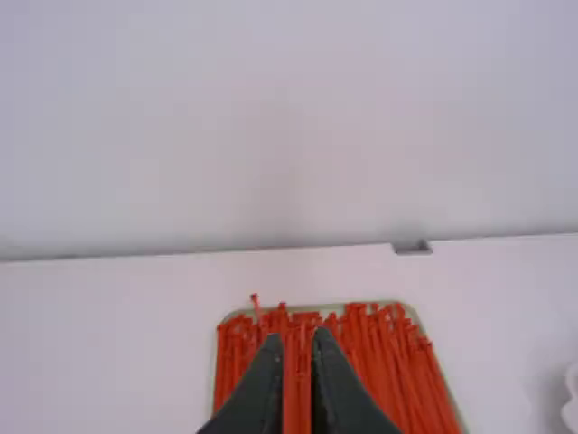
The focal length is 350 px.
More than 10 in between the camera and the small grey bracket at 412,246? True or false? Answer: true
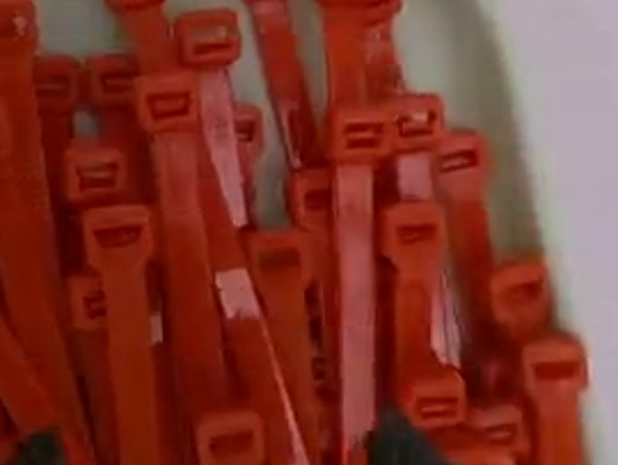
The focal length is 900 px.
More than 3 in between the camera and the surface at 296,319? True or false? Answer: true
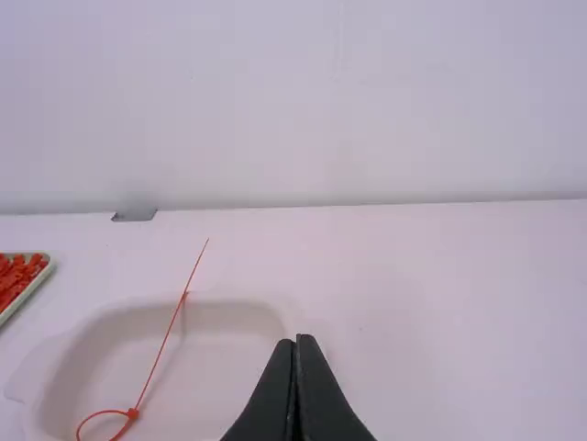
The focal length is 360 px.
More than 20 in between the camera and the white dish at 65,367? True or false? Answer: false
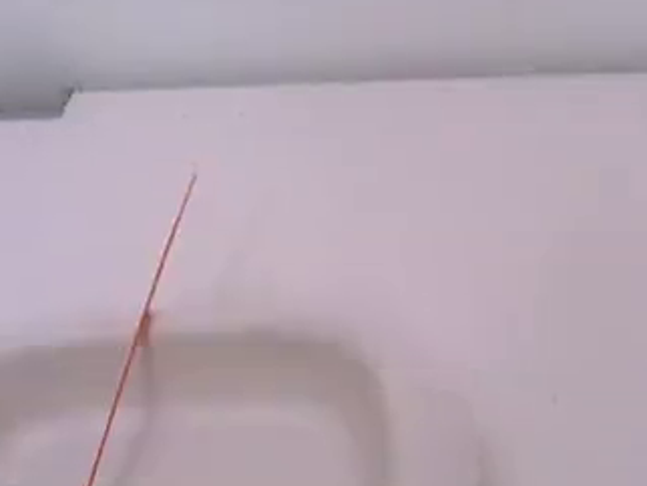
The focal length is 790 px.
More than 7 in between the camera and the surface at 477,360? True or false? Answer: true
